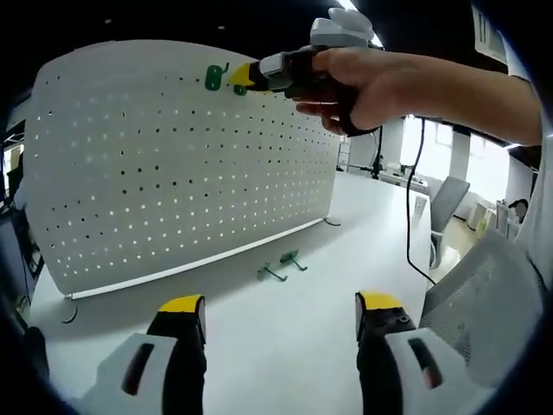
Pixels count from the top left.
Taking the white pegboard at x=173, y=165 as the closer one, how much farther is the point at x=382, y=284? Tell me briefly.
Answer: Around 2.5 inches, I think.
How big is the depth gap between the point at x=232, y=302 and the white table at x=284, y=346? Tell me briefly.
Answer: Around 2.4 inches, I think.
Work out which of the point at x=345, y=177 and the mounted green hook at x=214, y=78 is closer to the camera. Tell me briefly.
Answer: the mounted green hook at x=214, y=78
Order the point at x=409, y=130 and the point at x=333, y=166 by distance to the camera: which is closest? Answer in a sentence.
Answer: The point at x=333, y=166 sits closer.
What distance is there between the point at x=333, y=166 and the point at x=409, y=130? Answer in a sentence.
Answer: That's roughly 220.5 inches.
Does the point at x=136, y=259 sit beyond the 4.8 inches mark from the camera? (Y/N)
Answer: Y
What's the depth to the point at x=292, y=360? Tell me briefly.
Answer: About 6.2 inches.
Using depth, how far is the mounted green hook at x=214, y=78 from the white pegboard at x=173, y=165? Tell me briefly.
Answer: About 5.8 inches apart.
